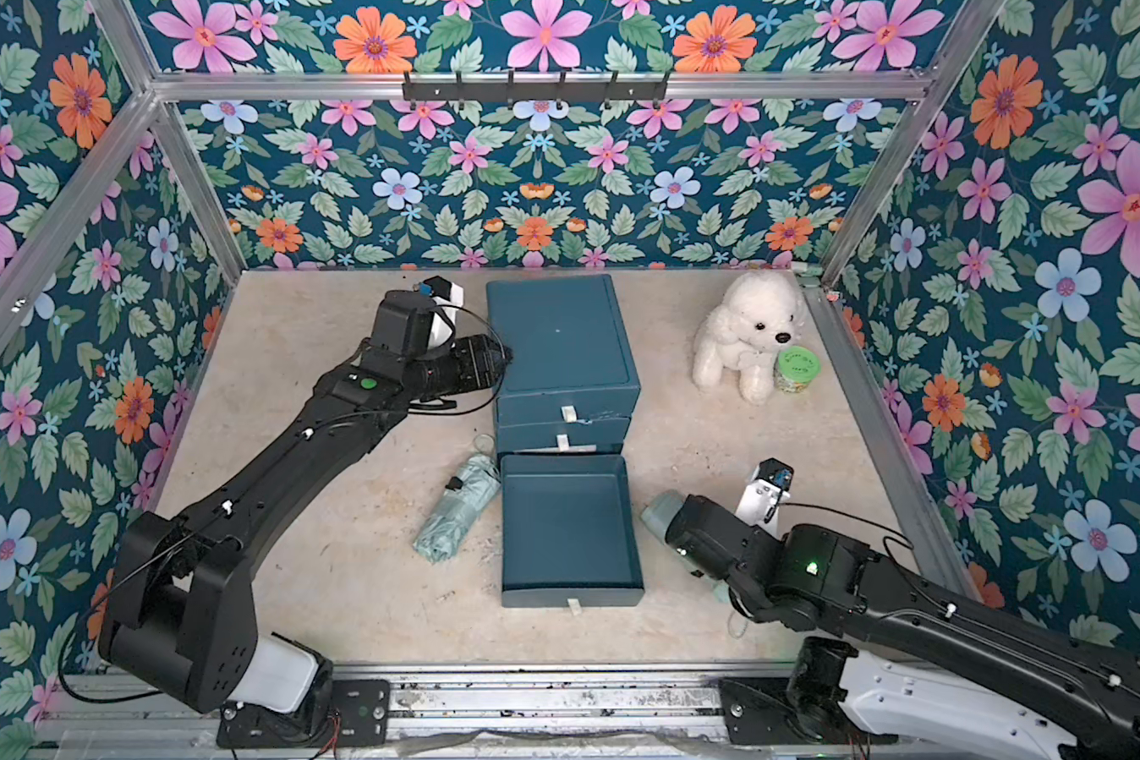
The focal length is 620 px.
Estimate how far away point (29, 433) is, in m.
0.747
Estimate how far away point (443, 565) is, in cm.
86.6
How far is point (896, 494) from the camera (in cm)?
95.1
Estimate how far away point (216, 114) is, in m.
0.994
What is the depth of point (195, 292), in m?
1.135
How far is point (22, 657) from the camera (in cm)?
73.0
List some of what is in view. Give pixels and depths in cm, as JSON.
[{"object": "black hook rail", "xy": [562, 92], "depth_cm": 93.6}, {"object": "white plush dog toy", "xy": [761, 314], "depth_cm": 92.5}]
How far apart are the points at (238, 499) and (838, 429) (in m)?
0.925
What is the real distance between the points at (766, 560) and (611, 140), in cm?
71.2
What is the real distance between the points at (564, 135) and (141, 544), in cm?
84.6
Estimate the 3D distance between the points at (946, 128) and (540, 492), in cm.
83.2
